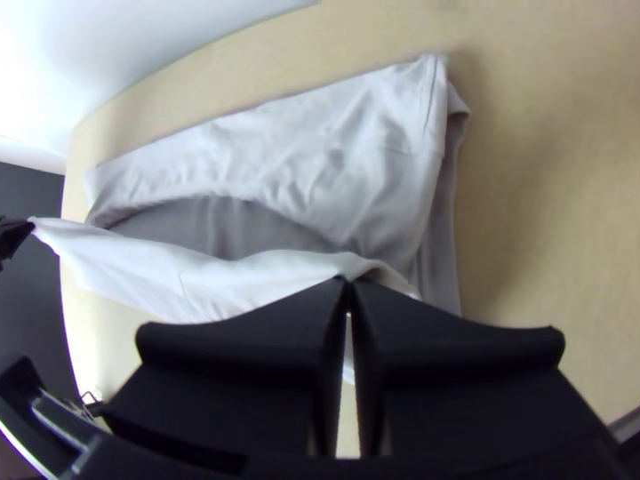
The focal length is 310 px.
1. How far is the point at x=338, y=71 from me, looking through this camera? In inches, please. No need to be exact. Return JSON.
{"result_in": 9}
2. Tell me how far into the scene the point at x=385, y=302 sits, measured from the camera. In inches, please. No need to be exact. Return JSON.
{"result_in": 3}
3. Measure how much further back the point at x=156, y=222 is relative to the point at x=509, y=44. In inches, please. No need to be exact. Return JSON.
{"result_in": 6}
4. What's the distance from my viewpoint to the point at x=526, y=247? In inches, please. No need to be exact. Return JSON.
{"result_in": 7}
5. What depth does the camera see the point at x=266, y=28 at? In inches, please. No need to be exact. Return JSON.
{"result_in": 11}
